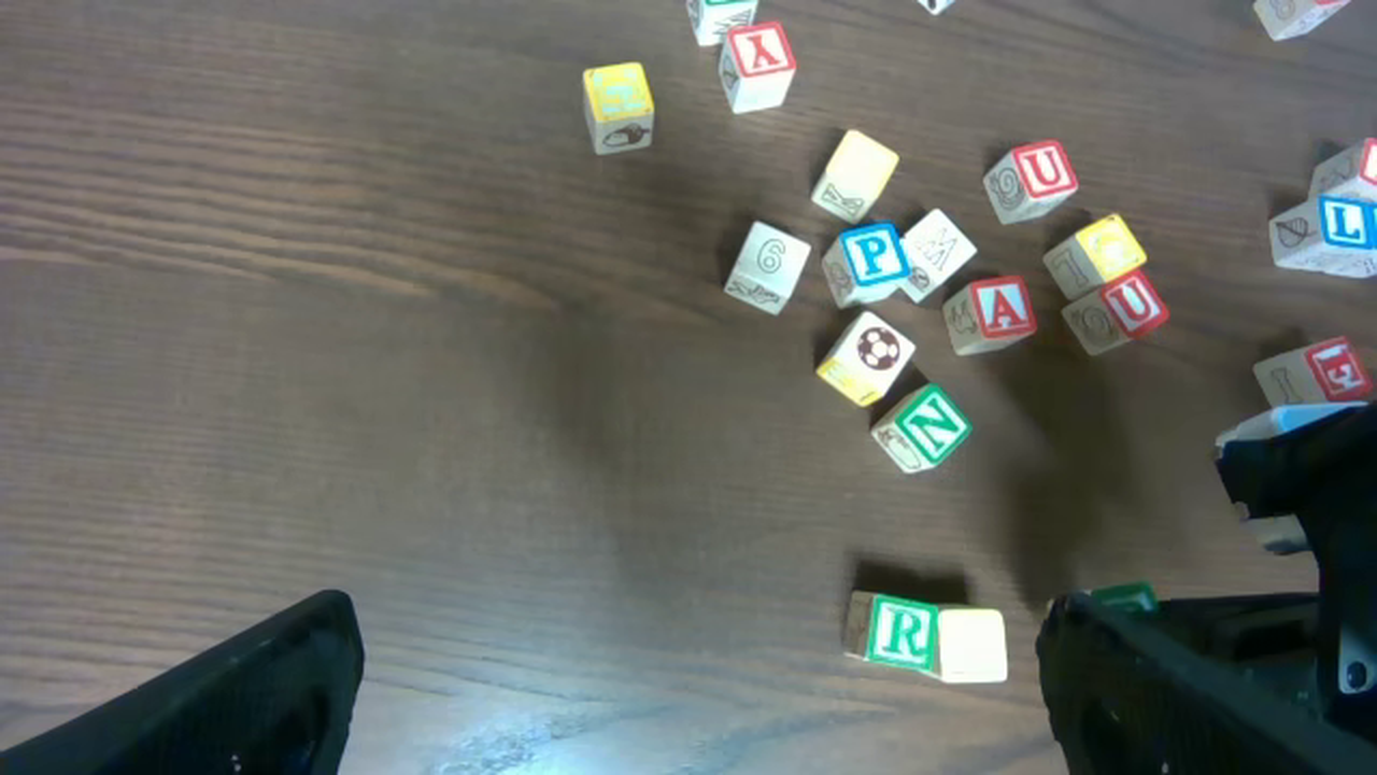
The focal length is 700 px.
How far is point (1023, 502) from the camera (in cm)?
35.1
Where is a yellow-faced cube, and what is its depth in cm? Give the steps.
Pixel: (618, 104)
Opposite edges: (612, 65), (626, 150)
Size in the image = sqrt((626 - 612)^2 + (150 - 65)^2) = 86 px
True size ≈ 4.1 cm
Distance = focal length * true size / size in the image = 700 * 4.1 / 86 = 33.4 cm
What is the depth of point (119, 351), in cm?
31.5
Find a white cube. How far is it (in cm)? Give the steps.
Pixel: (771, 259)
Opposite edges: (752, 305), (784, 232)
Size in the image = sqrt((784 - 752)^2 + (305 - 232)^2) = 80 px
True size ≈ 3.8 cm
Distance = focal length * true size / size in the image = 700 * 3.8 / 80 = 33.2 cm
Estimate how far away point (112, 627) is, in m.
0.29
